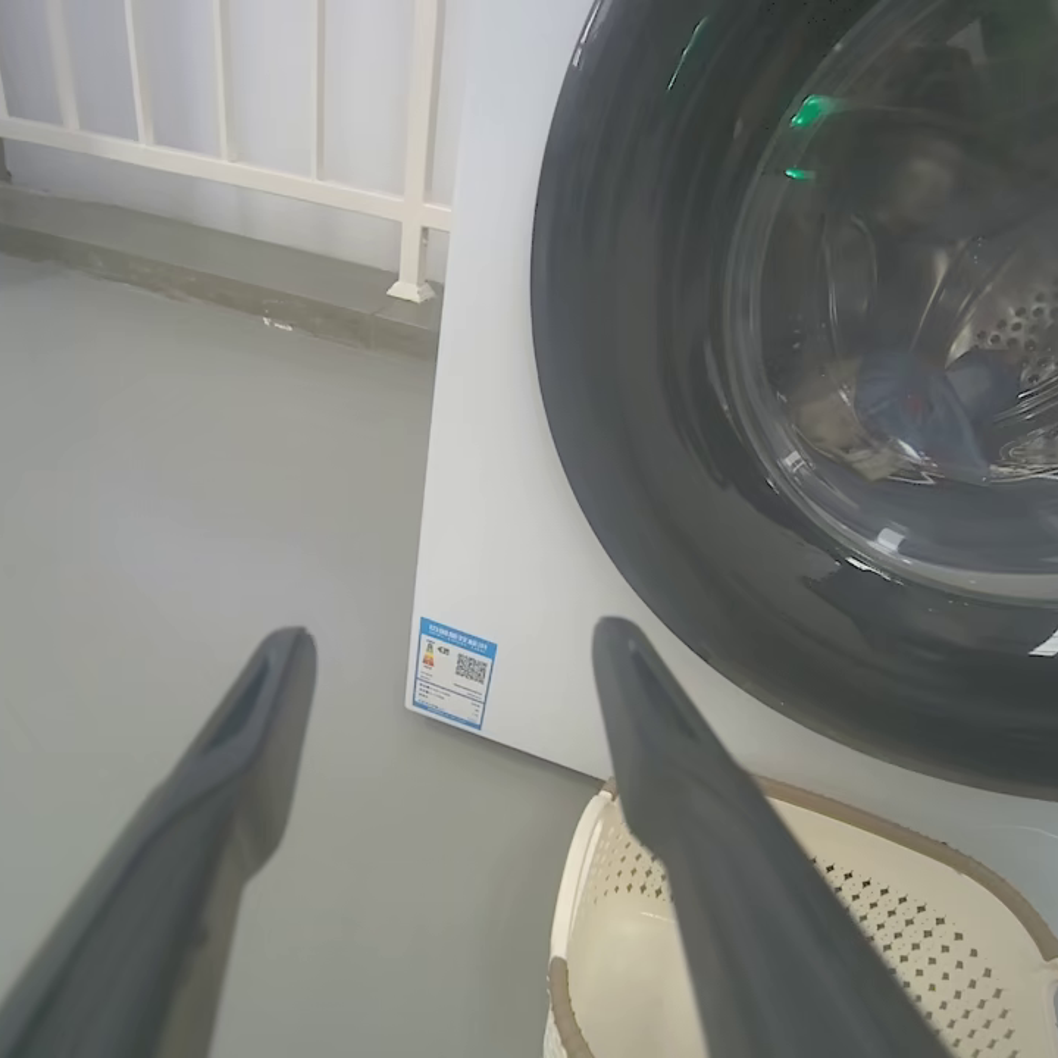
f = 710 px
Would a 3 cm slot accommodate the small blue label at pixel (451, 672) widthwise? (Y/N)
N
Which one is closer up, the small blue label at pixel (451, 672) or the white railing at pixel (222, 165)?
the small blue label
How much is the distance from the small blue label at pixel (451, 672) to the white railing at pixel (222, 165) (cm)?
98.0 cm
